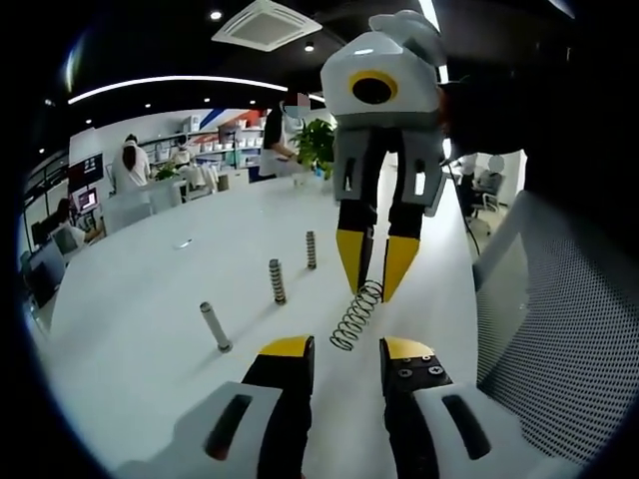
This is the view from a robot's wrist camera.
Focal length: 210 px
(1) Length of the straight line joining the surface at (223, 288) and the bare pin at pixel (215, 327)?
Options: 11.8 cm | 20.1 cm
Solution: 11.8 cm
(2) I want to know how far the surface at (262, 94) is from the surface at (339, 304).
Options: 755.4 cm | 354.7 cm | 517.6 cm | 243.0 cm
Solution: 517.6 cm
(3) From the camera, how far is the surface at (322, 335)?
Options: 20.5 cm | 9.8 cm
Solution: 20.5 cm
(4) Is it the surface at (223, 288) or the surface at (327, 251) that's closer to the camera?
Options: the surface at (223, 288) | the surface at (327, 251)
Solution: the surface at (223, 288)
